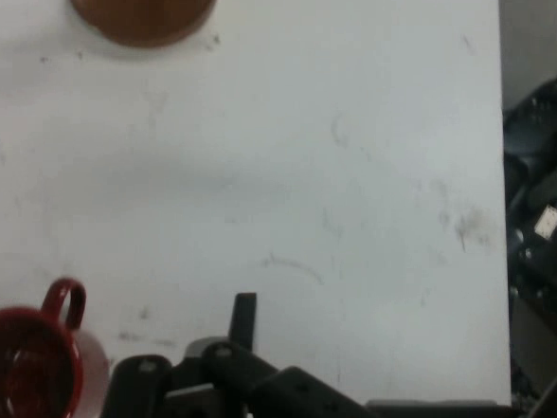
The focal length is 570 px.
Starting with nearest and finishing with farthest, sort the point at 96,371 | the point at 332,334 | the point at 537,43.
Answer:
the point at 96,371 < the point at 332,334 < the point at 537,43

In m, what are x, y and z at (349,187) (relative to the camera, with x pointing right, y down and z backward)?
(0.065, -0.020, -0.523)

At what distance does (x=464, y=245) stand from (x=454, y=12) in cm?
23.5

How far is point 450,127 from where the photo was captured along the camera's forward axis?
1.763ft

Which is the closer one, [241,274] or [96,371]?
[96,371]

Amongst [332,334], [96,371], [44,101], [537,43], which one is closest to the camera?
[96,371]

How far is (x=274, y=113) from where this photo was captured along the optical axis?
0.542m

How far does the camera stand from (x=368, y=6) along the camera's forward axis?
571 mm

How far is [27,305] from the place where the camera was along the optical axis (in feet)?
1.628

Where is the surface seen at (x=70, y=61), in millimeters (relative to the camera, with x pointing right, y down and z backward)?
(-199, -142, -556)

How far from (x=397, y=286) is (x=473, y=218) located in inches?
3.70

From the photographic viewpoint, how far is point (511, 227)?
0.897 meters

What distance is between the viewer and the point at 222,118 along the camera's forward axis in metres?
0.541

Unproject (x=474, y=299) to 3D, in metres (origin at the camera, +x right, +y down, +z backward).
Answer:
(0.169, 0.078, -0.496)

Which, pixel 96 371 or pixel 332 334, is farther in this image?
pixel 332 334

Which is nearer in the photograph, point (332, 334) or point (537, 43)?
point (332, 334)

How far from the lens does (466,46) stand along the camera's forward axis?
559mm

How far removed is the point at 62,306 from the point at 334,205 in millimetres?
247

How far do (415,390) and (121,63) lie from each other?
40.0 cm

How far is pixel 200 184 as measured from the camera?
524 millimetres

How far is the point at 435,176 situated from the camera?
1.723 ft

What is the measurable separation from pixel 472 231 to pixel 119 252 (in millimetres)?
313

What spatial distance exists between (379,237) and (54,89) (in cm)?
33.4
